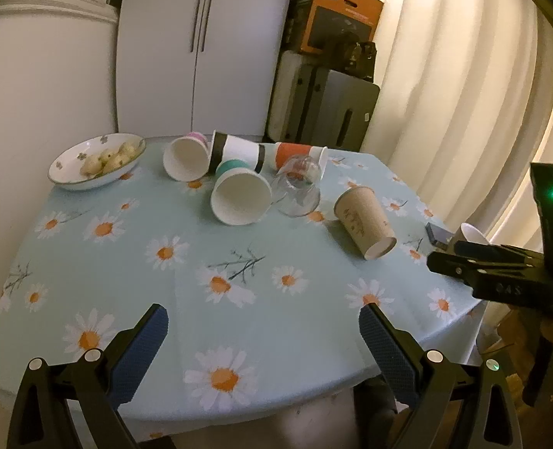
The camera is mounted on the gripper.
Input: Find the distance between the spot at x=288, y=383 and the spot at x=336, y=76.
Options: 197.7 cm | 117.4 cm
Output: 117.4 cm
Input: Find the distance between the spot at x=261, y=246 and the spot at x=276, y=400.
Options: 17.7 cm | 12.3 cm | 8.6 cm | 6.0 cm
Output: 17.7 cm
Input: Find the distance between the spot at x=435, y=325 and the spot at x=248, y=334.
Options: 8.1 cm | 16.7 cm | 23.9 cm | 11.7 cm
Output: 23.9 cm
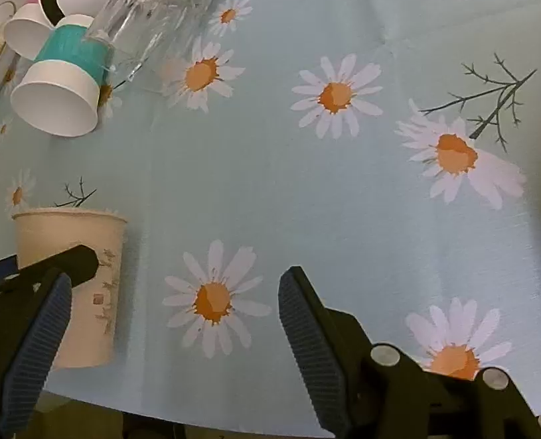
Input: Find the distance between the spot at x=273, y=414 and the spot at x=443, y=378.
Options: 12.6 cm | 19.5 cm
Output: 12.6 cm
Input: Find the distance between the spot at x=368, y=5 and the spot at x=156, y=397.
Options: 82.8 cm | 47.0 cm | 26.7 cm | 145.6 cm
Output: 26.7 cm
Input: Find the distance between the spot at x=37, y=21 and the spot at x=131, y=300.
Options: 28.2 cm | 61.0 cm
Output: 28.2 cm
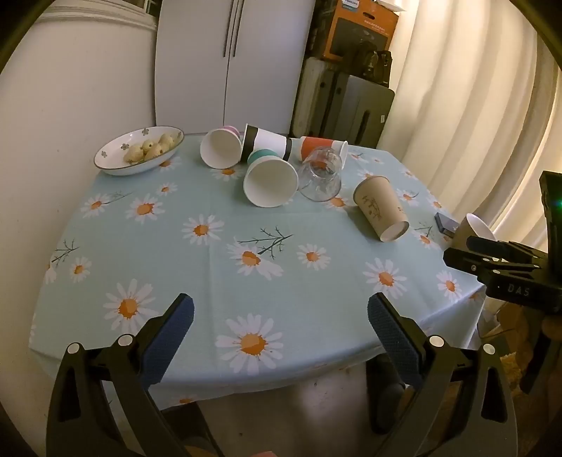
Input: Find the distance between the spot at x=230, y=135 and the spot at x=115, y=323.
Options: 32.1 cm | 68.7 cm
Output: 32.1 cm
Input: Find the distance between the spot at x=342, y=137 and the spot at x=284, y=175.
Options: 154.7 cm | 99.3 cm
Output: 99.3 cm
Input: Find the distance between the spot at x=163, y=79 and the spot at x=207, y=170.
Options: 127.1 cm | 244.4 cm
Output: 127.1 cm
